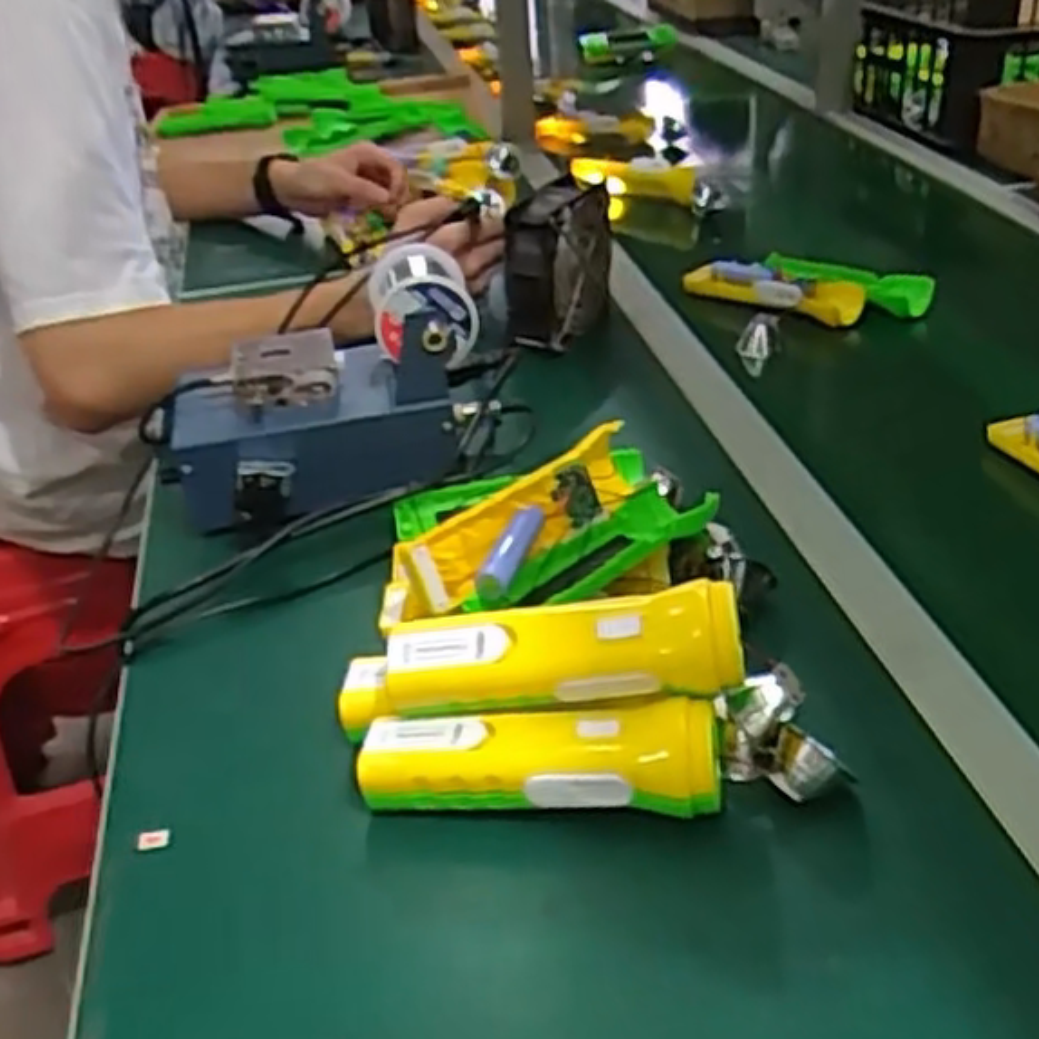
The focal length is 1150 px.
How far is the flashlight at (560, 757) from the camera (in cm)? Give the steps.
Endpoints: (355, 757), (721, 757)
Real size ≈ 16.7 cm
Apparent size = 721 − 355 = 366 px
Distance = focal length × real size / apparent size = 1150 × 16.7 / 366 = 52.5 cm
